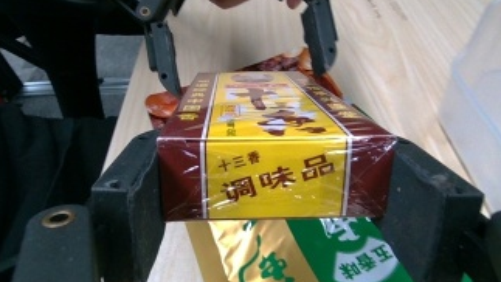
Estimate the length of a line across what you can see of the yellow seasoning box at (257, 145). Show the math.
Actual span ≈ 5.9 cm
Endpoints: (158, 147), (394, 143)
Span in pixels = sqrt((394 - 158)^2 + (147 - 143)^2) = 236 px
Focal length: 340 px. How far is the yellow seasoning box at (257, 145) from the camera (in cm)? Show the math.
Distance from the camera = focal length * actual span / span in pixels = 340 * 5.9 / 236 = 8.5 cm
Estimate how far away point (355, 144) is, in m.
0.083
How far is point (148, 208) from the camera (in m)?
0.076
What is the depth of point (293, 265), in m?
0.190
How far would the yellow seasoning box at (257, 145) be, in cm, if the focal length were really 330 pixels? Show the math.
Distance from the camera = focal length * actual span / span in pixels = 330 * 5.9 / 236 = 8.3 cm
